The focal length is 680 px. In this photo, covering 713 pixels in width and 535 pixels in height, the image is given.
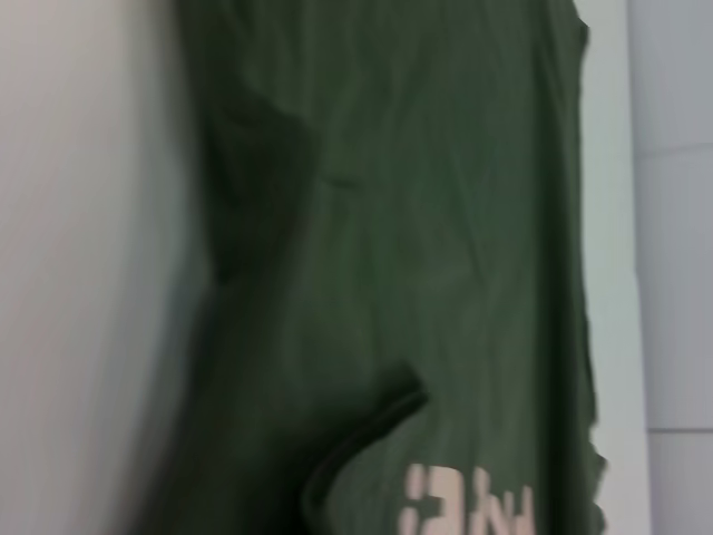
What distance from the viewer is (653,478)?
0.81 m

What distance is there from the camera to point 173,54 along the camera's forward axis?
6.70 inches

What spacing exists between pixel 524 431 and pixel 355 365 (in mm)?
198

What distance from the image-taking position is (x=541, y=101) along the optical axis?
0.48m

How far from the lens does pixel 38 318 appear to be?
0.429 feet

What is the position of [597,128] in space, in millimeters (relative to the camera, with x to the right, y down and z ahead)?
(253, -146, 697)

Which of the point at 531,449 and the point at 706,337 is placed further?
the point at 706,337

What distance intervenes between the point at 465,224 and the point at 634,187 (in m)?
0.69

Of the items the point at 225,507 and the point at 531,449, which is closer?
the point at 225,507

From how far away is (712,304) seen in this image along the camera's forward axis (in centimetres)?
83.5

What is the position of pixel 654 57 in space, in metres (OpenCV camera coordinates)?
(0.430, -0.302, 0.965)

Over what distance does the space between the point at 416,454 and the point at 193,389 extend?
0.391ft

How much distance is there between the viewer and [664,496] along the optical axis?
80.2 centimetres

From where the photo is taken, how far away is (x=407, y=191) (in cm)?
27.4

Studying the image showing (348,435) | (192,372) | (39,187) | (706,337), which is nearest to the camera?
(39,187)

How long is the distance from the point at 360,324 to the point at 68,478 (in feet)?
0.35

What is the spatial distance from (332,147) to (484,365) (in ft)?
0.51

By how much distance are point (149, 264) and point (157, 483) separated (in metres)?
0.05

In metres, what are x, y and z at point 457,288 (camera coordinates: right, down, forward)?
(0.050, 0.007, 0.312)

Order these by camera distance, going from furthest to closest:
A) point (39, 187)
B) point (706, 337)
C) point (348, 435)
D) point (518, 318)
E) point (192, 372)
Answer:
1. point (706, 337)
2. point (518, 318)
3. point (348, 435)
4. point (192, 372)
5. point (39, 187)

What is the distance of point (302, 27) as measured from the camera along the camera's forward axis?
213mm

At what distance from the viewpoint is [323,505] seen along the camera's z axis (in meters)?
0.19

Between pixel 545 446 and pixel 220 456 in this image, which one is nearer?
pixel 220 456
